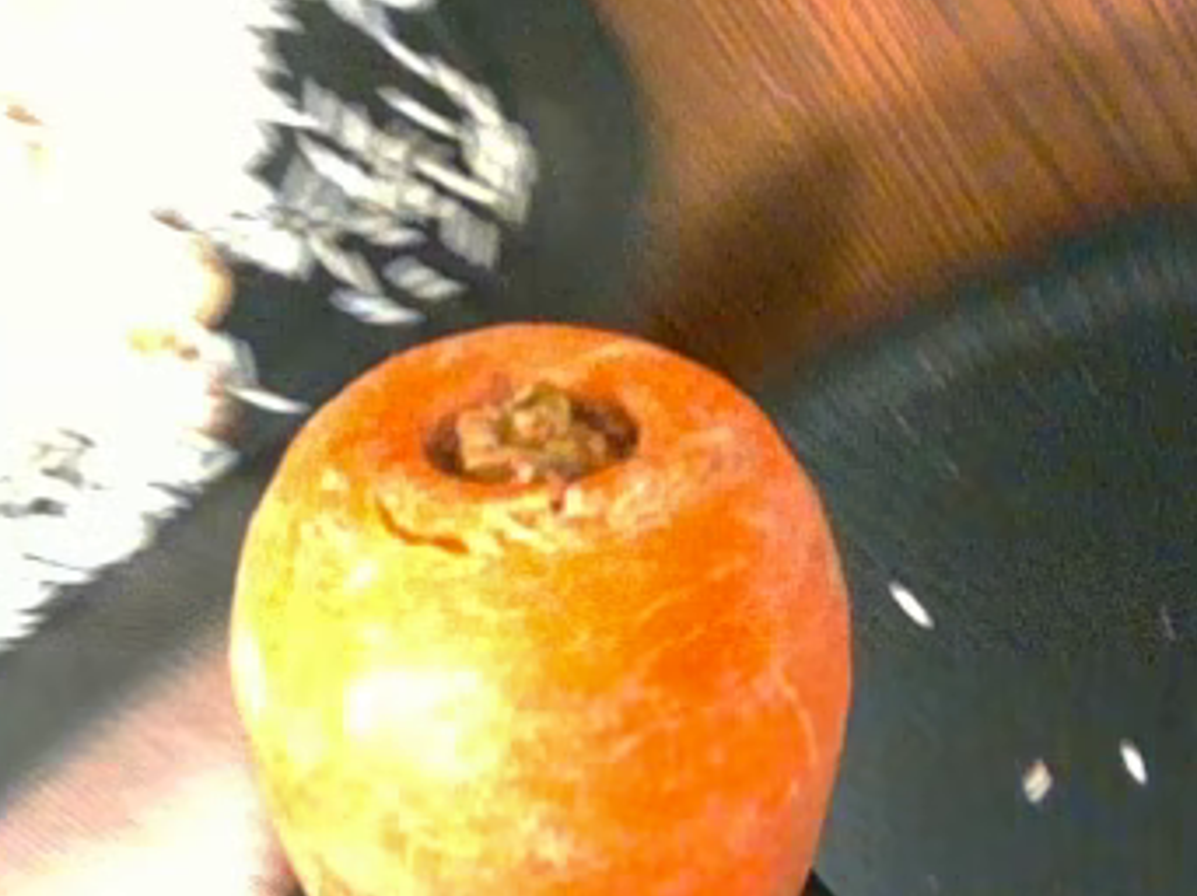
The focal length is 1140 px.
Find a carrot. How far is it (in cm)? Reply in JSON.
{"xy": [540, 600], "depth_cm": 6.2}
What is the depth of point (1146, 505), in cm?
20.7
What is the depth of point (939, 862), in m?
0.23
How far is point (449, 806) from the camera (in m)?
0.06
